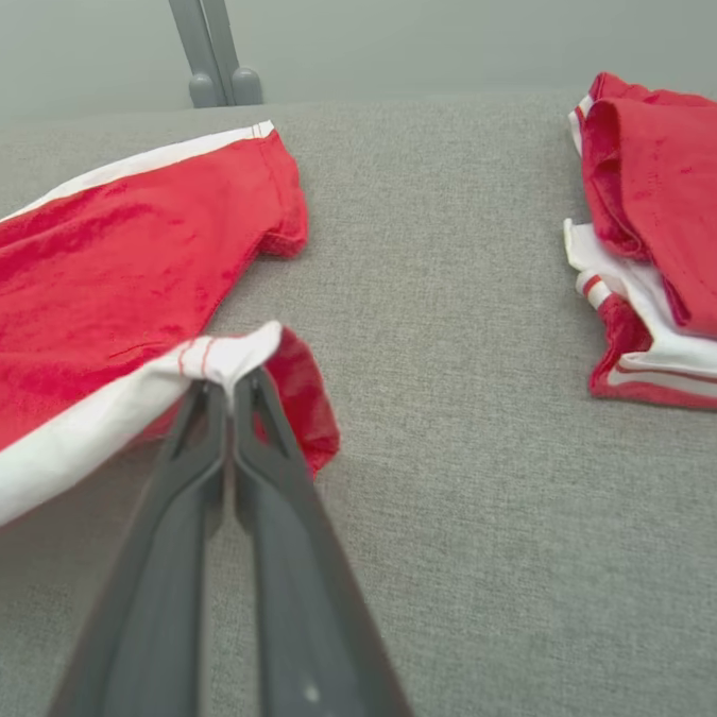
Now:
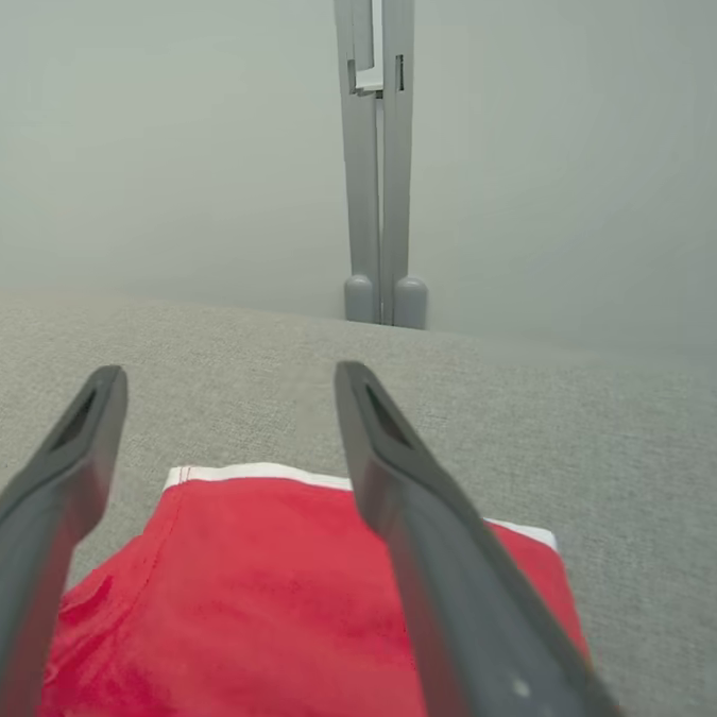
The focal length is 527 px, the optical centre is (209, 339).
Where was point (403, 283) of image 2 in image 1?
[237, 74]
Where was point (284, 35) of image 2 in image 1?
out of view
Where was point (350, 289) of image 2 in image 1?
[193, 87]
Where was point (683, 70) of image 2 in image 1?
out of view
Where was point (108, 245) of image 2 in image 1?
out of view
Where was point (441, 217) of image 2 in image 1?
[249, 1]
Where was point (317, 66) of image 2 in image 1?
out of view
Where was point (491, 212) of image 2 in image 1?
out of view
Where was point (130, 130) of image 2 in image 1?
out of view
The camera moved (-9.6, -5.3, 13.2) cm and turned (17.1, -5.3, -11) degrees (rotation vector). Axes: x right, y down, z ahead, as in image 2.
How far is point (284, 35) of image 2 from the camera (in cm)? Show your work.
Same point in image 1: out of view, so can't triangulate
Estimated depth: about 58.4 cm
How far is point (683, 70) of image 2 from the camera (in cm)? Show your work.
Same point in image 1: out of view, so can't triangulate
Estimated depth: about 44.3 cm
